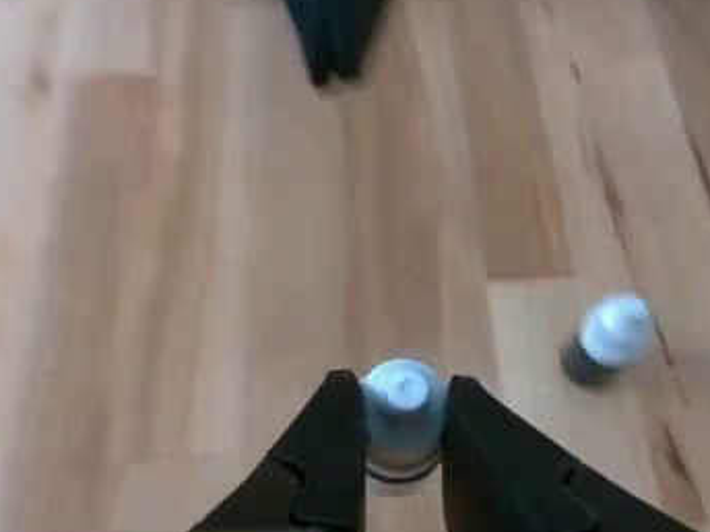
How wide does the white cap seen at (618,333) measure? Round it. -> 0.02 m
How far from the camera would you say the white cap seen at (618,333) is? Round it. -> 0.19 m
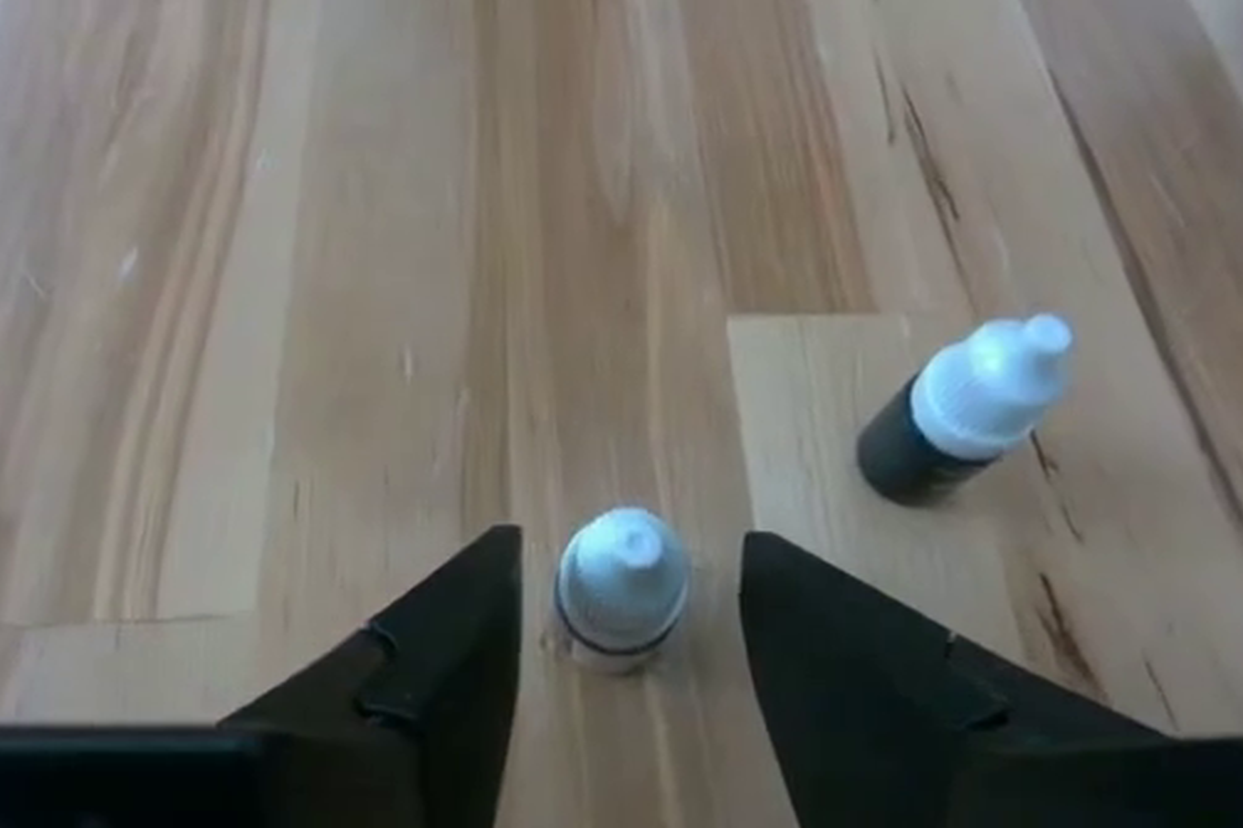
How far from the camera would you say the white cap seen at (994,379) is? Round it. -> 0.11 m
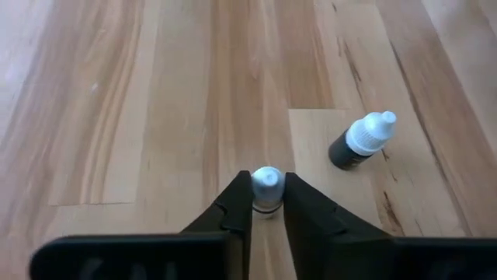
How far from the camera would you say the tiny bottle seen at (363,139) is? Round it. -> 0.12 m
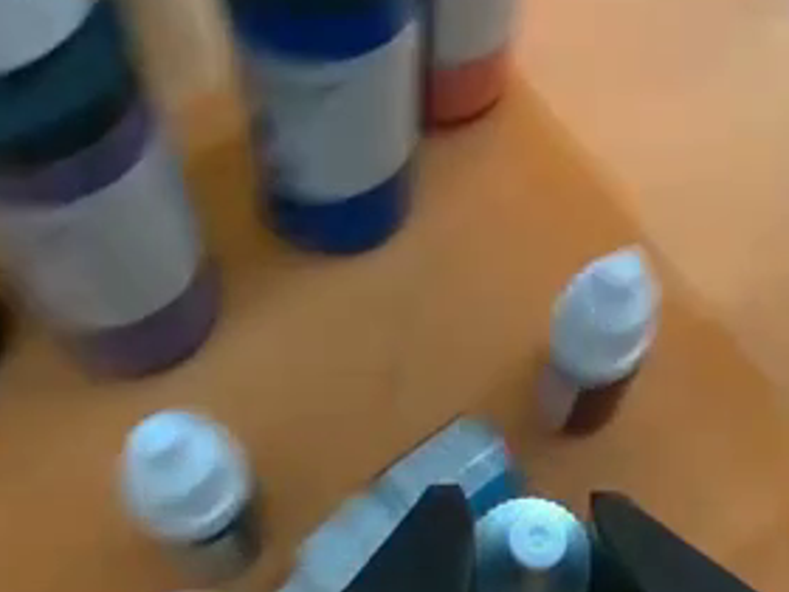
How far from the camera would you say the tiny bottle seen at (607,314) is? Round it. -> 0.15 m
